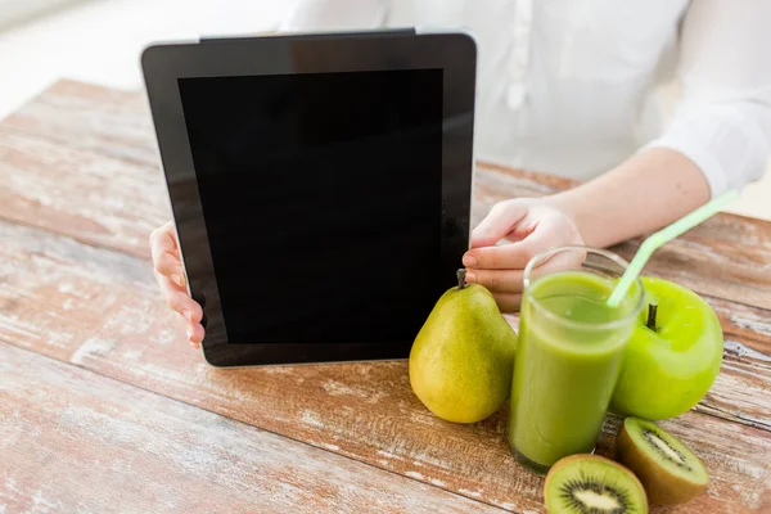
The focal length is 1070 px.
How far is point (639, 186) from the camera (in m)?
0.92
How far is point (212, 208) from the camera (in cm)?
72.2
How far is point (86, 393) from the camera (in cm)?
77.7
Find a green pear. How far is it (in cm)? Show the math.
Location: (463, 355)
Edge pixels: (458, 422), (464, 270)
Apparent span = √((464 − 458)² + (422 − 270)²) = 152 px
True span ≈ 10.2 cm
Distance = focal length × true span ÷ apparent span = 1070 × 10.2 ÷ 152 = 71.8 cm
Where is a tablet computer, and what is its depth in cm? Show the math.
Location: (316, 186)
Edge pixels: (309, 361), (321, 35)
Apparent span = √((321 − 309)² + (361 − 35)²) = 326 px
True span ≈ 21.6 cm
Distance = focal length × true span ÷ apparent span = 1070 × 21.6 ÷ 326 = 70.9 cm
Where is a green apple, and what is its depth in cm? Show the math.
Location: (668, 354)
Edge pixels: (646, 418), (690, 291)
Apparent span = √((690 − 646)² + (418 − 291)²) = 134 px
True span ≈ 8.8 cm
Distance = focal length × true span ÷ apparent span = 1070 × 8.8 ÷ 134 = 70.3 cm
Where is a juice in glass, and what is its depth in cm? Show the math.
Location: (567, 352)
Edge pixels: (544, 470), (590, 249)
Apparent span = √((590 − 544)² + (470 − 249)²) = 226 px
True span ≈ 14.2 cm
Distance = focal length × true span ÷ apparent span = 1070 × 14.2 ÷ 226 = 67.2 cm
